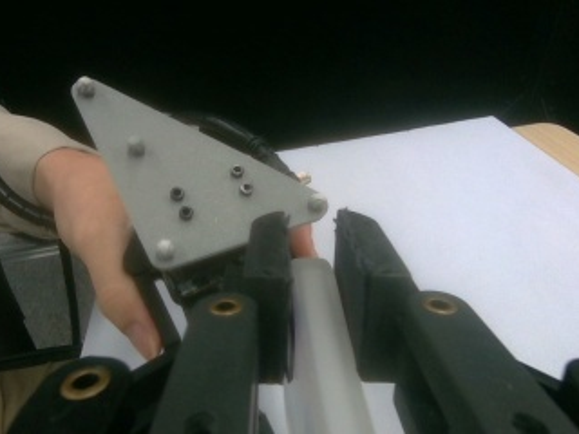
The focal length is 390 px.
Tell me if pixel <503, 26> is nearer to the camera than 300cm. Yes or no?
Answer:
Yes
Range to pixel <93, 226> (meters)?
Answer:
0.175m
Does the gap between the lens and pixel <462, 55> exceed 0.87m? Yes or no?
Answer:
Yes
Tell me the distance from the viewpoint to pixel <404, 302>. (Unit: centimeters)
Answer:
7.5cm
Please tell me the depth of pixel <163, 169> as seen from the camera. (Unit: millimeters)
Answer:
136mm
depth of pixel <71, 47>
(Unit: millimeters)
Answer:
716mm
